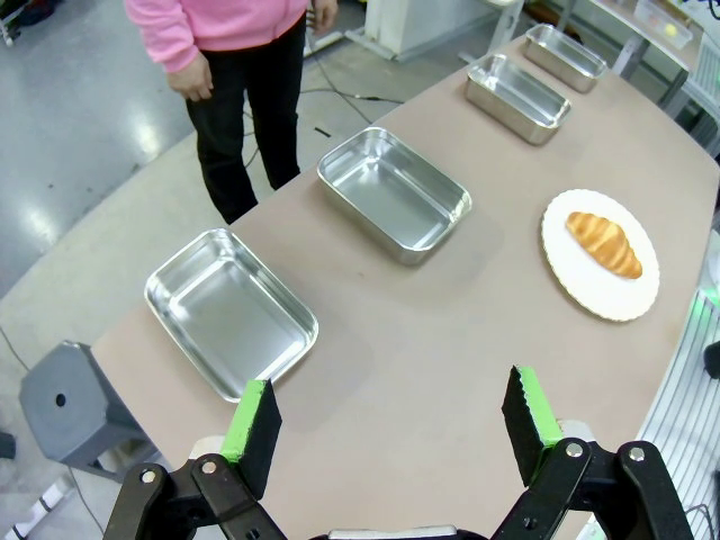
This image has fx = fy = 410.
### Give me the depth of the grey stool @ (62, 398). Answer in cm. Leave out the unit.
80.7

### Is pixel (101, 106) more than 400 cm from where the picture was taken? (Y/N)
N

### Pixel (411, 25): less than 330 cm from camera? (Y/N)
Y

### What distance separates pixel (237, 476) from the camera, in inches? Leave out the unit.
3.5

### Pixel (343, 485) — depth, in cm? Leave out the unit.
39.3

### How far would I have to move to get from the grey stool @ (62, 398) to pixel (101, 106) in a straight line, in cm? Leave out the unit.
173.4

